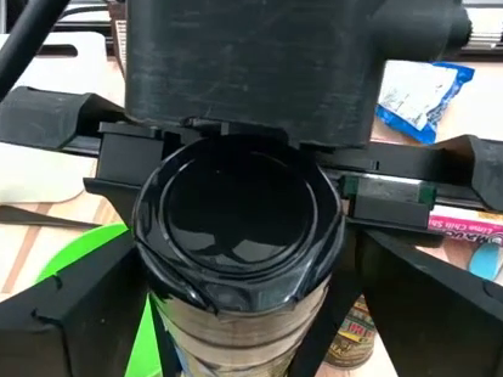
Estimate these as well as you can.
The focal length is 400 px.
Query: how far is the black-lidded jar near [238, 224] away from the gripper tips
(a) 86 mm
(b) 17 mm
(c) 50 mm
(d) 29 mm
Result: d
